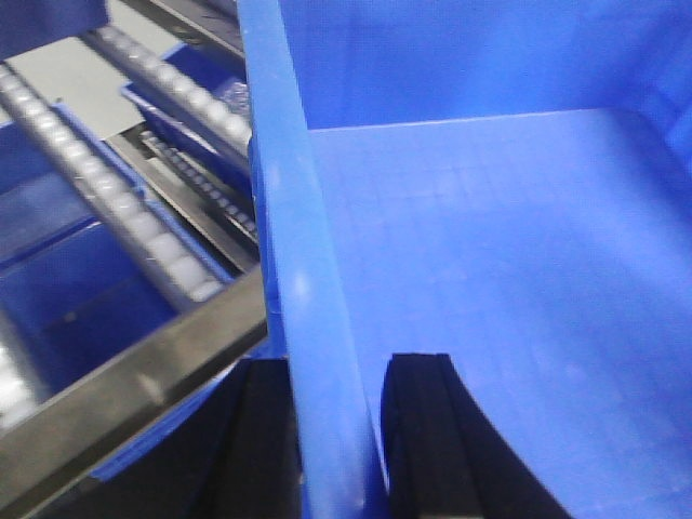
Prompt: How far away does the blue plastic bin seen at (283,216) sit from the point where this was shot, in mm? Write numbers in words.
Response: One hundred forty millimetres

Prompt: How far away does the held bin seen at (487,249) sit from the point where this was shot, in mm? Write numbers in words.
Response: Three hundred thirty millimetres

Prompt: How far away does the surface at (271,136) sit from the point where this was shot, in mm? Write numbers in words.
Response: One hundred fifty-eight millimetres

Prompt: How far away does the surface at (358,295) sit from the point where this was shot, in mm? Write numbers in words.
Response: Three hundred nine millimetres

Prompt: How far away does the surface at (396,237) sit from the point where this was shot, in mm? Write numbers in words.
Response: Three hundred thirty millimetres

